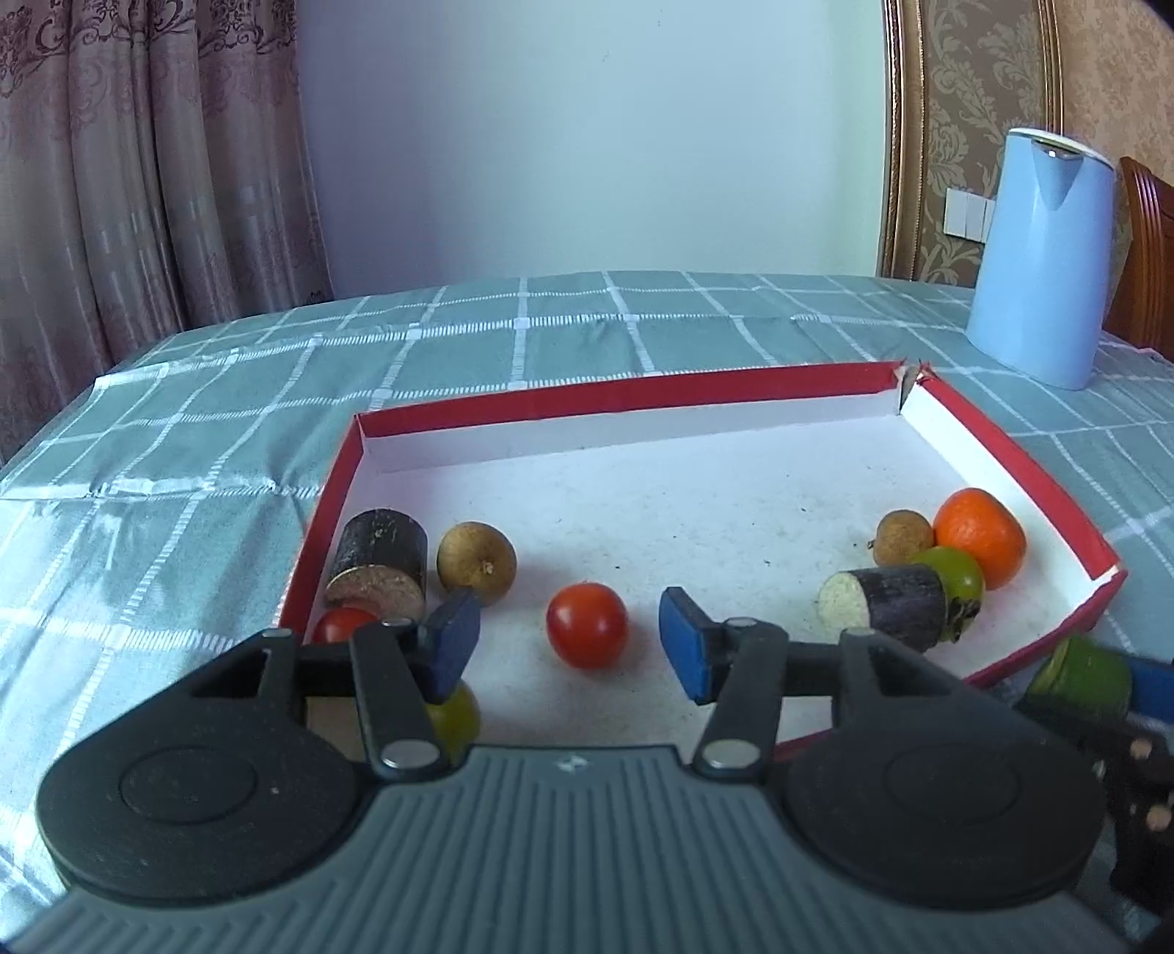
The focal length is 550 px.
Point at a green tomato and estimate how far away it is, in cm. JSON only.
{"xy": [960, 574], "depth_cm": 15.1}
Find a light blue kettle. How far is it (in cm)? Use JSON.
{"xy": [1025, 319], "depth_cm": 35.6}
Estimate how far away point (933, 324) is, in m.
0.456
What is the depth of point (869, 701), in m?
0.066
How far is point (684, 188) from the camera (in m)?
0.961
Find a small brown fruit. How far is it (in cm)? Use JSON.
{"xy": [475, 555], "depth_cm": 18.3}
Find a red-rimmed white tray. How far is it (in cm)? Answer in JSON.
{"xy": [735, 488], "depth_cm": 24.5}
